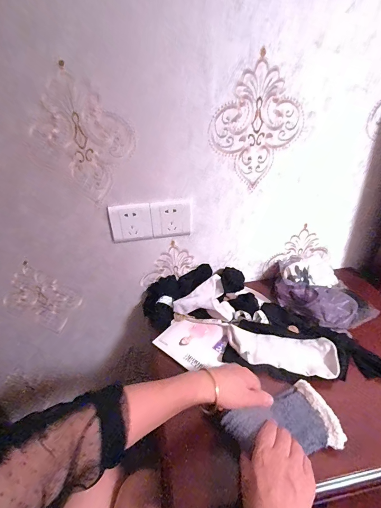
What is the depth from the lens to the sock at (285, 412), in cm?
42.8
